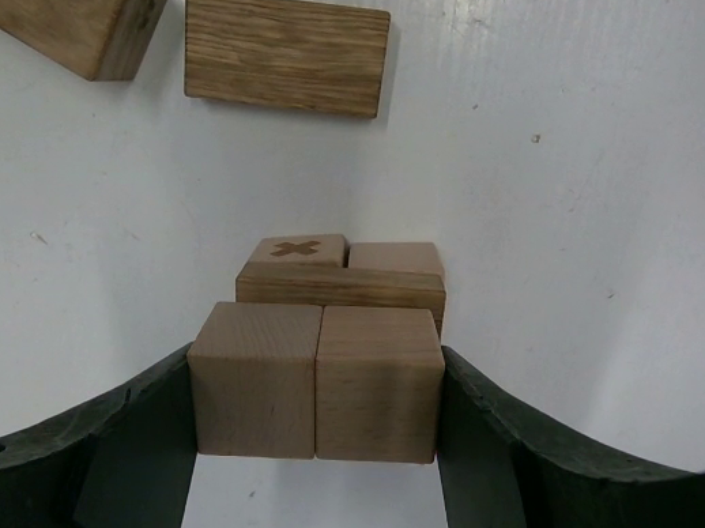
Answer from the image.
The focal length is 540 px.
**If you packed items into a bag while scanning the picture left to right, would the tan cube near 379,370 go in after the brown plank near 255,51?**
yes

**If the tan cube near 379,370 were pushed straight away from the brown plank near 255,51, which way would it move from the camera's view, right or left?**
right

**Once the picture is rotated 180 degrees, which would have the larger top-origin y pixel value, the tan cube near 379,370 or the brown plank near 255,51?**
the brown plank

